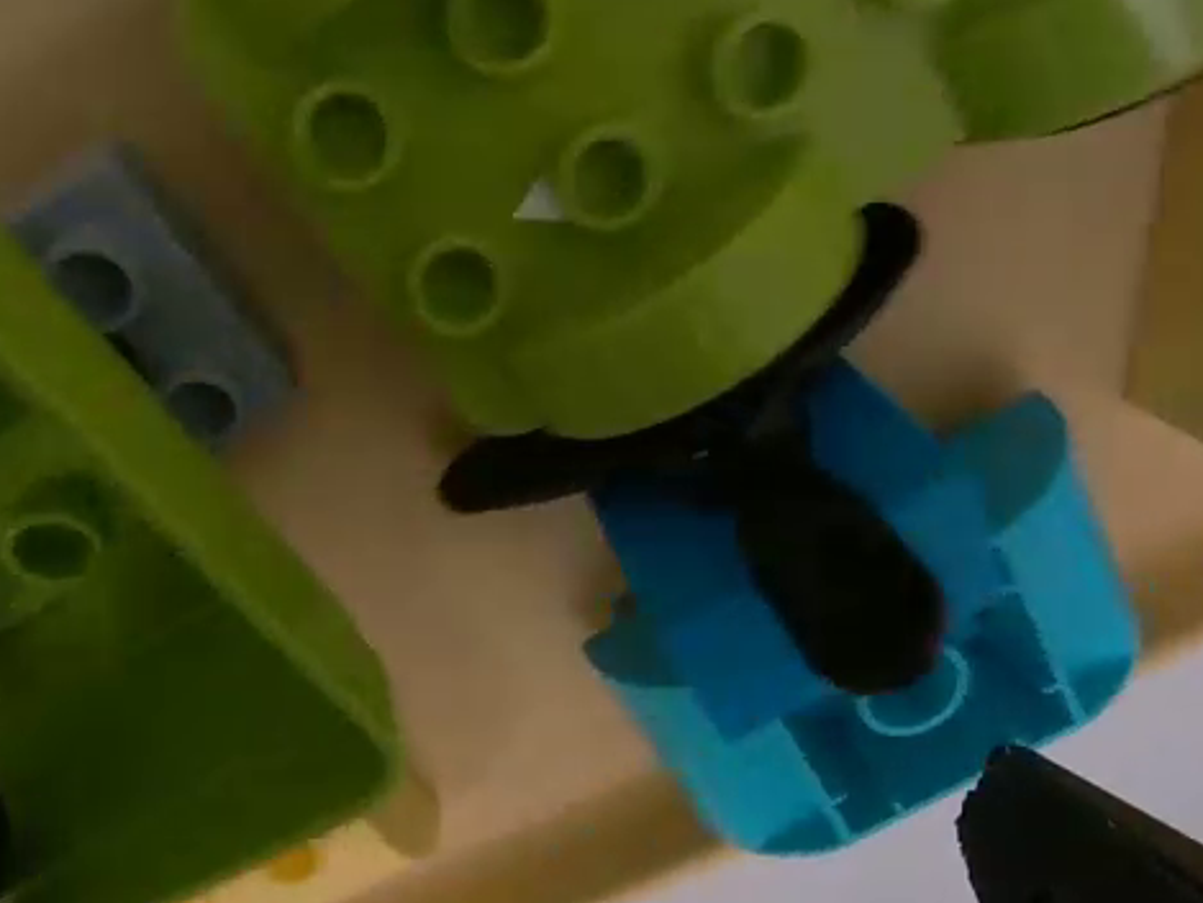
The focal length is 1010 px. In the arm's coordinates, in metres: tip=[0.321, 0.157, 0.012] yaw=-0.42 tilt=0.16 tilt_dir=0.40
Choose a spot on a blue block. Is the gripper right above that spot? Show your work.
Blue block: at (698, 614)
Where the gripper would land: (447, 615)
Offset right in the image: about 0.022 m
Offset up in the image: about 0.017 m
Image right, in the arm's axes = (cos(yaw), sin(yaw)) = (cos(-0.42), sin(-0.42)) = (0.913, -0.408)
Image up, in the arm's axes = (-sin(yaw), cos(yaw)) = (0.408, 0.913)
Move = offset right * image right + offset up * image up = 0.022 * (0.913, -0.408) + 0.017 * (0.408, 0.913) = (0.027, 0.007) m
Goal = tip + move = (0.321, 0.157) + (0.027, 0.007) = (0.348, 0.164) m
Length of the move = sqrt(0.027^2 + 0.007^2) = 0.028 m
Lined up (within 0.02 m)? 0.028 >= 0.02, so no
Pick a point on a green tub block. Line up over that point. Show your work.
Green tub block: at (173, 663)
Where the gripper would land: (447, 615)
Offset right in the image: about -0.031 m
Offset up in the image: about 0.007 m, after correcting for the viewing angle (in raw pixels, the point is below the landing spot)
Image right, in the arm's axes = (cos(yaw), sin(yaw)) = (cos(-0.42), sin(-0.42)) = (0.913, -0.408)
Image up, in the arm's axes = (-sin(yaw), cos(yaw)) = (0.408, 0.913)
Move = offset right * image right + offset up * image up = -0.031 * (0.913, -0.408) + 0.007 * (0.408, 0.913) = (-0.025, 0.019) m
Goal = tip + move = (0.321, 0.157) + (-0.025, 0.019) = (0.296, 0.176) m
Length of the move = sqrt((-0.025)^2 + 0.019^2) = 0.031 m
Lined up to begin with (within 0.02 m)? 0.031 >= 0.02, so no
